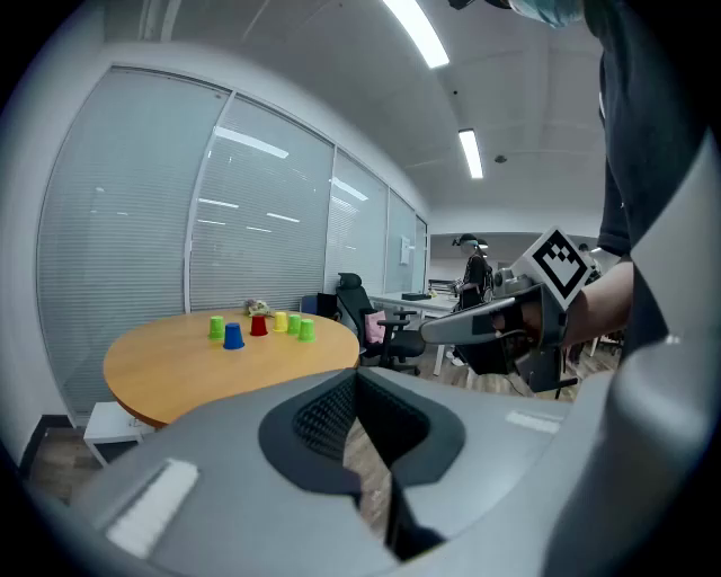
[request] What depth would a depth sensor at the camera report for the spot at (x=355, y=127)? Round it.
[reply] around 1.6 meters
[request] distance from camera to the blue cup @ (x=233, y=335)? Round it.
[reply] around 0.4 meters
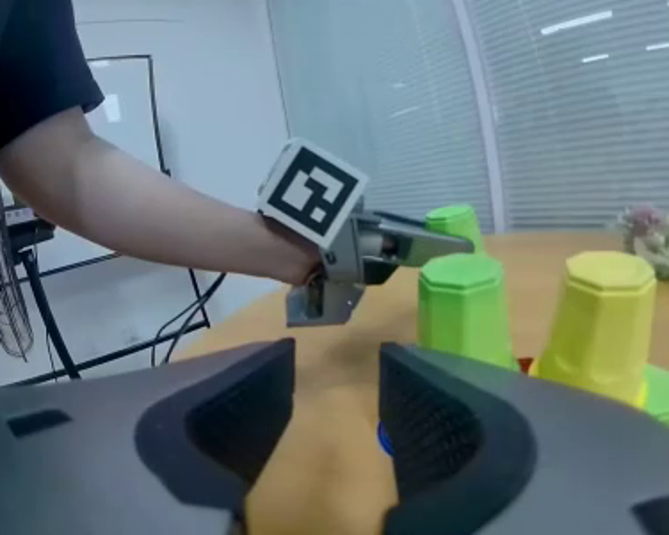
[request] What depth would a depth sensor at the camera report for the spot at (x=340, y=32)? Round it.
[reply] around 0.9 meters
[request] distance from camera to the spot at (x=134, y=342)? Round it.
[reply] around 1.3 meters
